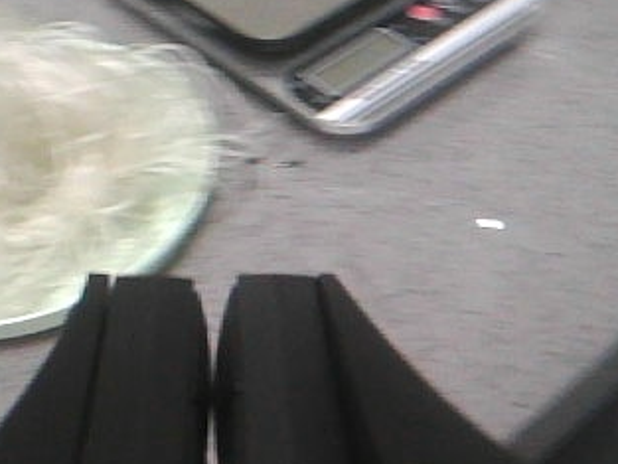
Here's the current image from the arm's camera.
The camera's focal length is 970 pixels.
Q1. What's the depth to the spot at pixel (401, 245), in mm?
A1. 401 mm.

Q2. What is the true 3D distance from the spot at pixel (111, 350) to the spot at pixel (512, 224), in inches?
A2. 12.8 in.

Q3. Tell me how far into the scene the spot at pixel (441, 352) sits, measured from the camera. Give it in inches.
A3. 14.4 in.

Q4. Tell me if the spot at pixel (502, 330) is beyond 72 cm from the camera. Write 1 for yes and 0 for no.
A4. 0

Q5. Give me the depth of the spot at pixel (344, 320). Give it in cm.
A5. 10.5 cm.

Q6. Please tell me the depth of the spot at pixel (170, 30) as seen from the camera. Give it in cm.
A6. 48.4 cm.

